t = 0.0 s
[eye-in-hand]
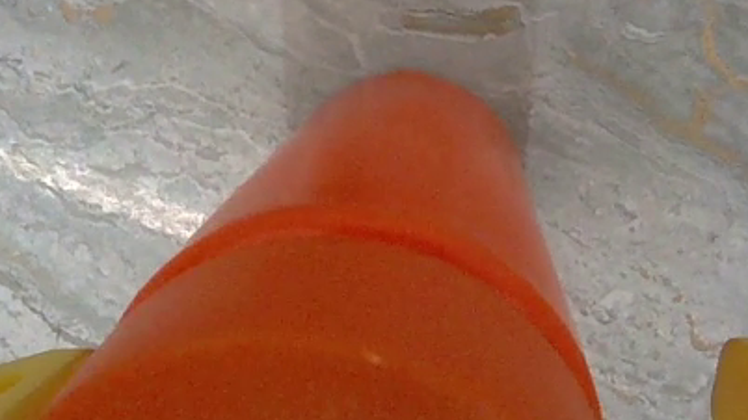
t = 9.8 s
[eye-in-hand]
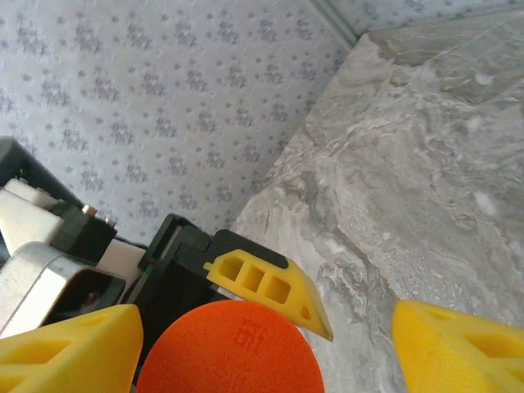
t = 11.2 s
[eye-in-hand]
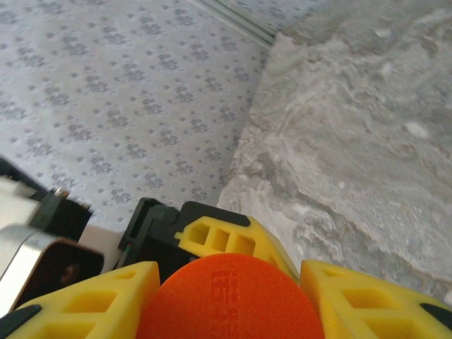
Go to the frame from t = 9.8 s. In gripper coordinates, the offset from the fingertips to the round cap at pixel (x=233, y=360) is 0.3 inches to the left, 0.1 inches down and 0.5 inches back.
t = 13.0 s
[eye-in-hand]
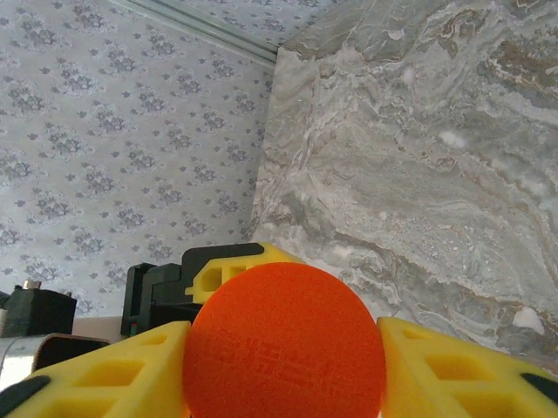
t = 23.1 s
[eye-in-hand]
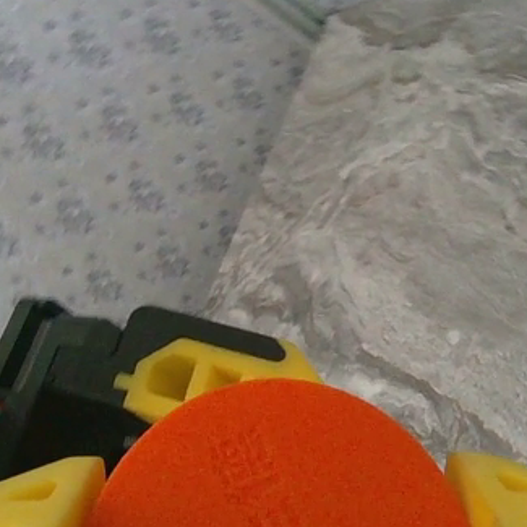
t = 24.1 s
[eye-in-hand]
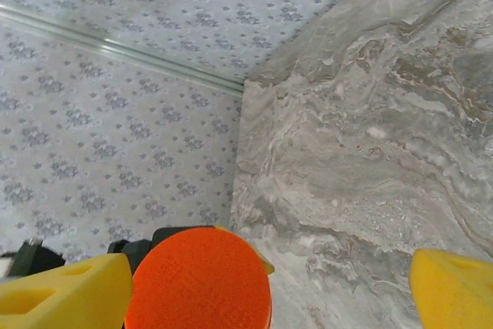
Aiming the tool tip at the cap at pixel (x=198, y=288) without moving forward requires 1.0 inches to the left and 1.1 inches down.
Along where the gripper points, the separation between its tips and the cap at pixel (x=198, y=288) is 0.6 inches.
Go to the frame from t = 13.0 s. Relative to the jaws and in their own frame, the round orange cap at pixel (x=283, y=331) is 0.0 inches to the left, 0.4 inches up and 0.3 inches back.
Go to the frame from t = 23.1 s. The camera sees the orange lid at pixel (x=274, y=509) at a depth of 3.0 inches.
